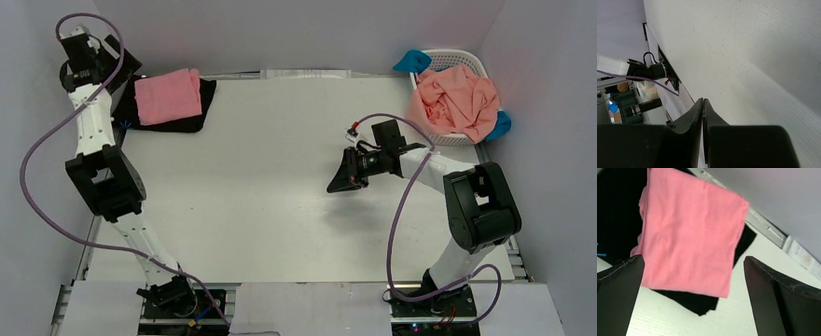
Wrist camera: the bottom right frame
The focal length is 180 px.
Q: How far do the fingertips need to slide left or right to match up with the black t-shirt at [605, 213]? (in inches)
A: Left 5.4 inches.
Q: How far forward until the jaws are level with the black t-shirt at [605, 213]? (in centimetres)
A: Approx. 11.9 centimetres.
